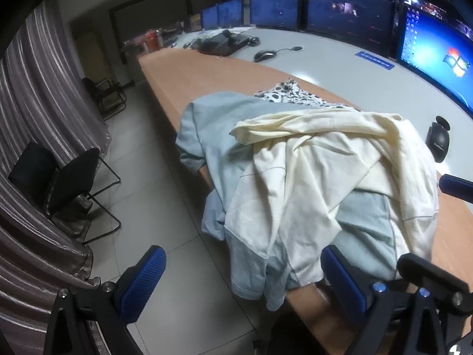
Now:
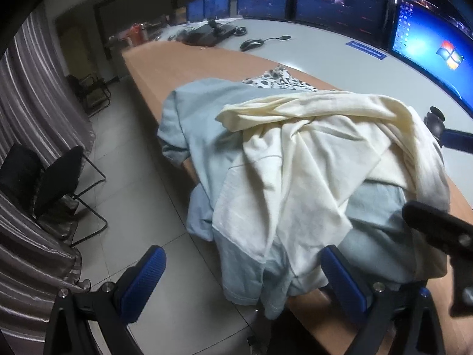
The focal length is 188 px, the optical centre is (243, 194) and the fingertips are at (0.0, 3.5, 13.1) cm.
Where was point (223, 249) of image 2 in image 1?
[233, 247]
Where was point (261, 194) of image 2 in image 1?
[266, 200]
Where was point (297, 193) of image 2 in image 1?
[296, 199]
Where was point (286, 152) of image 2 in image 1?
[288, 164]
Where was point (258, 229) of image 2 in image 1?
[263, 229]
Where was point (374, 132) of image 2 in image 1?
[366, 147]
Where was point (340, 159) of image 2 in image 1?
[333, 171]
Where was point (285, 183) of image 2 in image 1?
[287, 190]
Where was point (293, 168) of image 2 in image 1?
[294, 178]
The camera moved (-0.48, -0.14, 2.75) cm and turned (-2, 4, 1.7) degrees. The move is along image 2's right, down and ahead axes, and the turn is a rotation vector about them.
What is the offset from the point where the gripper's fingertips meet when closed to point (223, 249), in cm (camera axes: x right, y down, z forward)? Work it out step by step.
In image 1: (233, 247)
Lens distortion: small
Corrected for the turn = (233, 247) rotated by (2, -4, -1.7) degrees = (221, 241)
Shift in y = 241 - 249 = -8 px, too small to triangulate
Depth ≈ 18.0 cm
Right of the camera ≈ -2.0 cm
Down from the camera ≈ 5.5 cm
From the fingertips = (right, down, depth) - fingertips = (-2.0, 5.5, 18.0) - (0.0, 3.5, 13.1) = (-2.0, 2.0, 4.9) cm
Between the fingers? no
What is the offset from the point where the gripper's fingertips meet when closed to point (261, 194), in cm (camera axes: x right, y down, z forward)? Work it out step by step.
In image 1: (266, 200)
Lens distortion: small
Corrected for the turn = (266, 200) rotated by (2, -4, -1.7) degrees = (253, 193)
Shift in x = 253 - 261 = -8 px, too small to triangulate
Depth ≈ 15.4 cm
Right of the camera = (x - centre x) * depth / focal length = (261 - 243) * 15.4 / 188 = 1.5 cm
Down from the camera = (y - centre y) * depth / focal length = (194 - 194) * 15.4 / 188 = 0.0 cm
From the fingertips = (right, down, depth) - fingertips = (1.5, 0.0, 15.4) - (0.0, 3.5, 13.1) = (1.5, -3.5, 2.3) cm
Between the fingers? no
